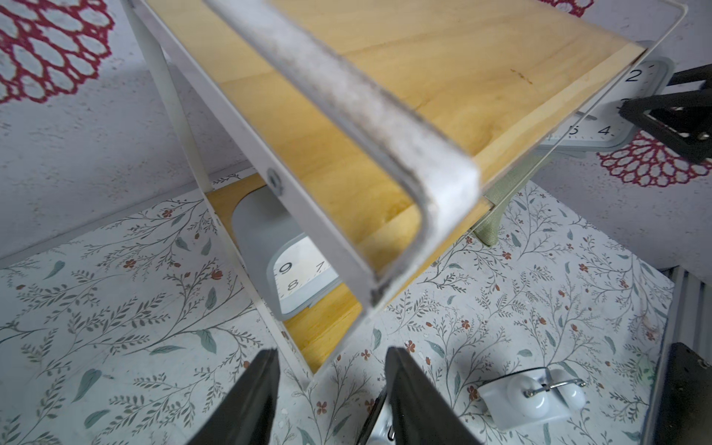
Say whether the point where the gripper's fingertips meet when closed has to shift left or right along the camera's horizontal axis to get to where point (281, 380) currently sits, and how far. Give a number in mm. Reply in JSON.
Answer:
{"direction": "left", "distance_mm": 18}

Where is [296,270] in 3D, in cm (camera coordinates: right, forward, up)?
(-2.6, 15.2, -2.9)

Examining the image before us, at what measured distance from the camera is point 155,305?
34.5 cm

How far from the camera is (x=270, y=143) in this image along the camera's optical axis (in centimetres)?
6.7

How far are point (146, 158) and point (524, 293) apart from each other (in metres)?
0.69

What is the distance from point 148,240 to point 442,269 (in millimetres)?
491

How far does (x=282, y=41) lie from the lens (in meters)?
0.05

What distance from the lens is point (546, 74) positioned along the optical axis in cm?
13.2

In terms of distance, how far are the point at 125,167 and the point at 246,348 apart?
33.5cm

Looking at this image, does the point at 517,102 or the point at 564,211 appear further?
the point at 564,211

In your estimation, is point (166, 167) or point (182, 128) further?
point (166, 167)

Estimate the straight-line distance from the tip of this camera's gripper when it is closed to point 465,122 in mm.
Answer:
98

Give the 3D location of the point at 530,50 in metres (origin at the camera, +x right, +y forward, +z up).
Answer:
(0.112, 0.145, 0.092)

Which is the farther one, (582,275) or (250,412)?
(582,275)

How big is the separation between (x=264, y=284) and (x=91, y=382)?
31.5cm

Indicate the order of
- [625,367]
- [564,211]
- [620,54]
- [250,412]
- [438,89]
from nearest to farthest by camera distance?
[250,412] < [438,89] < [620,54] < [625,367] < [564,211]

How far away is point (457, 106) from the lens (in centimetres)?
10.0

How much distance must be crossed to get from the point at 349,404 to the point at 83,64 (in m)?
0.51

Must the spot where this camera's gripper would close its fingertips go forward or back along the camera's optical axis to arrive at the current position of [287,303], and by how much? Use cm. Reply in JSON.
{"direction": "forward", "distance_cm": 8.2}

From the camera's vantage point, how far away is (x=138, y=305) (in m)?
0.34

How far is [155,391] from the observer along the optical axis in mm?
293

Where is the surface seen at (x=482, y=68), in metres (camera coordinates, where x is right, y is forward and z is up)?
(0.071, 0.122, 0.070)

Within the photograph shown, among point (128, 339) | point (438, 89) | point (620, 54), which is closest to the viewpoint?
point (438, 89)

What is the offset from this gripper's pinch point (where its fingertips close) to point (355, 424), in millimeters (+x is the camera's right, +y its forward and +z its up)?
(21, 209, -184)

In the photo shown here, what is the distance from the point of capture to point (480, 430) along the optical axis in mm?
319

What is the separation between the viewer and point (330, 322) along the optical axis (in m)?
0.21

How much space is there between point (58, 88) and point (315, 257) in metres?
0.39
